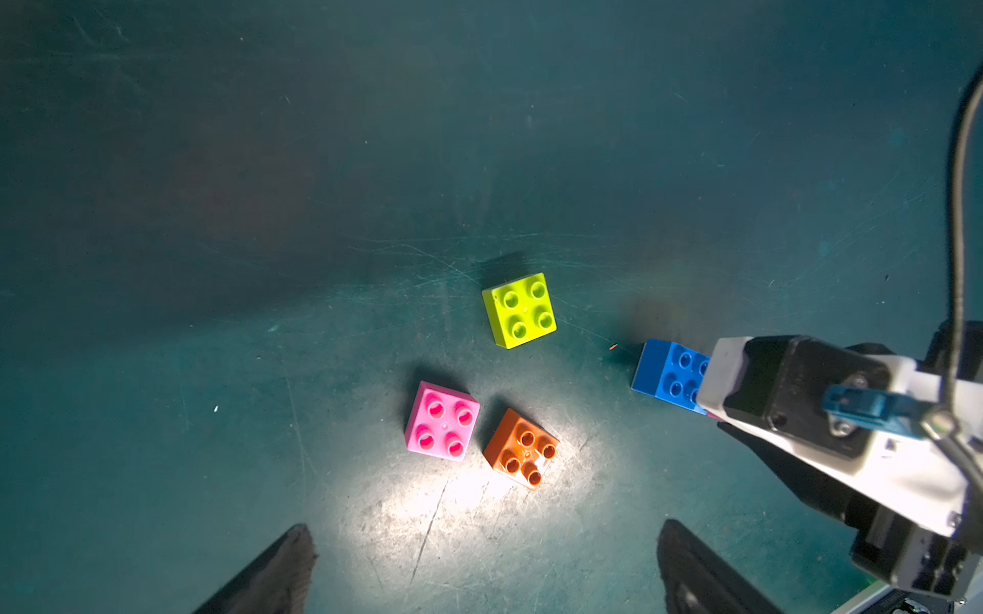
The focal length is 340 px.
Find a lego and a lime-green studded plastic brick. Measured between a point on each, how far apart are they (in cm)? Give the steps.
Lego: at (445, 410), depth ≈ 17.9 cm
Lime-green studded plastic brick: at (516, 303), depth ≈ 18.1 cm
Gap across the image ≈ 6.4 cm
Depth gap = 18.1 - 17.9 = 0.2 cm
Straight-line distance = sqrt(gap across the image^2 + depth gap^2) = sqrt(6.4^2 + 0.2^2) = 6.4 cm
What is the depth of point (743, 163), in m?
0.240
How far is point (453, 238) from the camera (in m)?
0.188
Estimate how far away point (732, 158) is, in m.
0.237
